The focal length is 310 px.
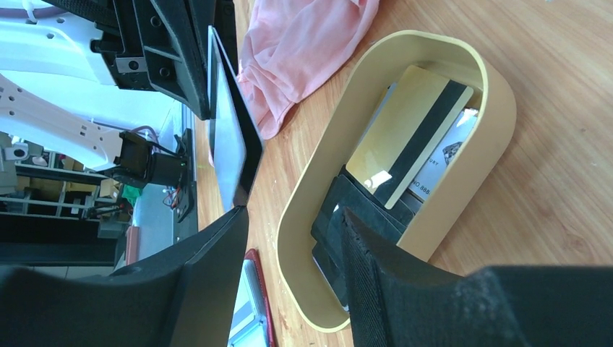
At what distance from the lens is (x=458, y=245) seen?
17.8 cm

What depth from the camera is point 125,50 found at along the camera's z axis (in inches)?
7.96

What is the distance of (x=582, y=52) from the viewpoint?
148mm

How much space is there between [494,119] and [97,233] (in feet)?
16.821

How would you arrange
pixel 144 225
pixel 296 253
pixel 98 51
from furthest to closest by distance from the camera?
pixel 144 225 → pixel 98 51 → pixel 296 253

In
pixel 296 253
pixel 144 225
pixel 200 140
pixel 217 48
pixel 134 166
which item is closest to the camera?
pixel 217 48

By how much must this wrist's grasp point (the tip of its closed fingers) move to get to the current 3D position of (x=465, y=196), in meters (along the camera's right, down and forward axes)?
(0.092, -0.007, 0.014)

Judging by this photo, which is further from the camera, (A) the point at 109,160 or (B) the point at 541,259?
(A) the point at 109,160

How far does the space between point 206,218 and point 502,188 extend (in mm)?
437

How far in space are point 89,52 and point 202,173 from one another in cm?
30.2

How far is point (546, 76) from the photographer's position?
158 mm

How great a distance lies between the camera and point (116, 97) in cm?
80.7

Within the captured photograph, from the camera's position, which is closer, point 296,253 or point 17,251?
point 296,253

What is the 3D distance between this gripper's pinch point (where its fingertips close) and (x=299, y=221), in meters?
0.106

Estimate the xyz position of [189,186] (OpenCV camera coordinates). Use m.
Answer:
(-0.215, 0.029, 0.587)

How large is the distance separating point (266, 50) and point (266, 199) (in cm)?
16.3

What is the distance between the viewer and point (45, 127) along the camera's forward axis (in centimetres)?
41.7

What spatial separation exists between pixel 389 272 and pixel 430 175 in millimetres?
127

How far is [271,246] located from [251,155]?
0.245 meters

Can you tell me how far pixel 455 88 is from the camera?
0.594ft

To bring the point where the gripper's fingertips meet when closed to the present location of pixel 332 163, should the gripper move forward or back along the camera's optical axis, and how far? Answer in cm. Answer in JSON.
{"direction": "forward", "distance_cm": 9.2}

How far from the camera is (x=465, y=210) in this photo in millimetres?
179

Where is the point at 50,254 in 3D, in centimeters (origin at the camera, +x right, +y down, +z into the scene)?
(-302.1, 98.3, 367.1)

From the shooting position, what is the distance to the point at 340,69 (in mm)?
294

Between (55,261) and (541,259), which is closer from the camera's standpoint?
(541,259)

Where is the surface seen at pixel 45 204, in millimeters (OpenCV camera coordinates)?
(-3545, 456, 4223)

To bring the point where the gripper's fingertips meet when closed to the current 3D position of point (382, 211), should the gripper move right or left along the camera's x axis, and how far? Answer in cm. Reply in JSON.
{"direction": "right", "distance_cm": 5.7}
